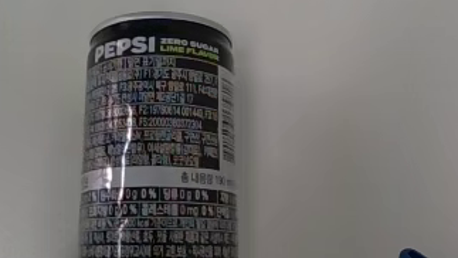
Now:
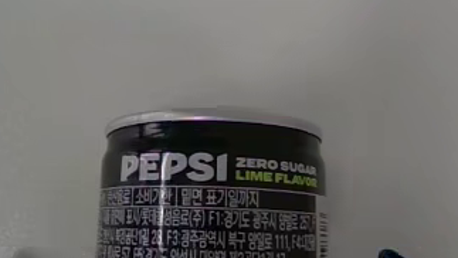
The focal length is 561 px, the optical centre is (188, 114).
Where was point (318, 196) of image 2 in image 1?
[220, 67]
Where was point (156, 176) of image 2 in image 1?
[113, 54]
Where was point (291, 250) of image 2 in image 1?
[197, 93]
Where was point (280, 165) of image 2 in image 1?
[189, 43]
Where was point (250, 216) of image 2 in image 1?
[169, 71]
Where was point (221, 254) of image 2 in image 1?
[151, 93]
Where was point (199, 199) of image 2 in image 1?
[138, 63]
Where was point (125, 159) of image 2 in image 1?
[97, 49]
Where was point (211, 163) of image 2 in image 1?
[145, 42]
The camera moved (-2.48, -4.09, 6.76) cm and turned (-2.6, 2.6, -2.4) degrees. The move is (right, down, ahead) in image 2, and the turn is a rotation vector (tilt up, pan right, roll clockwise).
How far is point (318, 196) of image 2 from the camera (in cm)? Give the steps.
Match in image 1: (220, 67)
Lens distortion: small
With the camera's turn undone = (220, 67) rotated by (2.6, -2.6, 2.4) degrees = (197, 42)
Parallax in y = 42 - 196 = -154 px
Pixels from centre = 42 - 114 = -72 px
Depth = (focal length * move down - pixels from centre * move ahead) / parallax = (561 * (-4.09) - (-72) * 6.76) / (-154) = (-2294.49 - (-486.72)) / (-154) = -1807.77 / (-154) = 11.7 cm
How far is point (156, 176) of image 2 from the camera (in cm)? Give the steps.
Match in image 1: (113, 54)
Lens distortion: small
With the camera's turn undone = (113, 54) rotated by (2.6, -2.6, 2.4) degrees = (90, 24)
Parallax in y = 24 - 176 = -152 px
Pixels from centre = 24 - 114 = -90 px
Depth = (focal length * move down - pixels from centre * move ahead) / parallax = (561 * (-4.09) - (-90) * 6.76) / (-152) = (-2294.49 - (-608.4)) / (-152) = -1686.09 / (-152) = 11.1 cm
